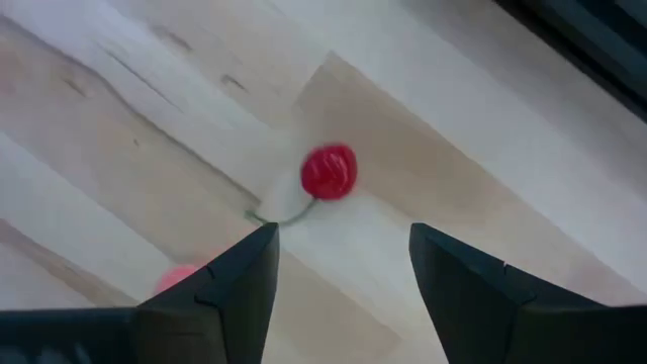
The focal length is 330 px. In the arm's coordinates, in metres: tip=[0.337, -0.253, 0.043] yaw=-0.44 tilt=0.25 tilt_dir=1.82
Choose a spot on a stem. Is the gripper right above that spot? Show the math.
Stem: at (307, 208)
Going straight down, the gripper lands at: (361, 203)
Gap right in the picture ≈ -0.025 m
Gap up in the picture ≈ -0.003 m
Picture right, in the arm's axes = (cos(yaw), sin(yaw)) = (cos(-0.44), sin(-0.44)) = (0.905, -0.426)
Picture up, in the arm's axes = (-sin(yaw), cos(yaw)) = (0.426, 0.905)
Move = gap right × picture right + gap up × picture up = -0.025 × (0.905, -0.426) + (-0.003) × (0.426, 0.905) = (-0.024, 0.008) m
Target = tip + move = (0.337, -0.253) + (-0.024, 0.008) = (0.313, -0.245) m
Distance to move = √((-0.024)² + 0.008²) = 0.025 m
Lined up (within 0.02 m)? 0.025 ≥ 0.02, so no
